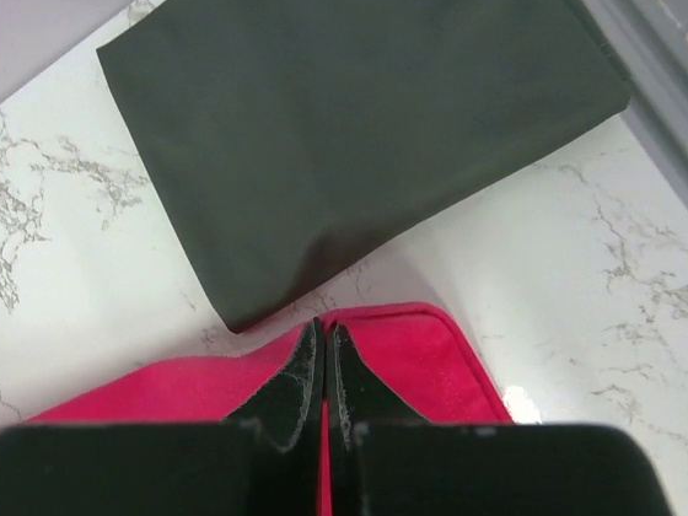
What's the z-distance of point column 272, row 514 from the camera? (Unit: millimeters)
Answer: 46 millimetres
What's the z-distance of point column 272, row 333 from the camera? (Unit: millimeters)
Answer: 266 millimetres
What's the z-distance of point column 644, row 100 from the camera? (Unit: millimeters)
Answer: 248 millimetres
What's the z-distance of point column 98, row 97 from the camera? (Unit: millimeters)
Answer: 314 millimetres
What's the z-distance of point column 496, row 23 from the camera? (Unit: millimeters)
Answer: 238 millimetres
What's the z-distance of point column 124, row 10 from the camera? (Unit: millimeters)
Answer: 317 millimetres
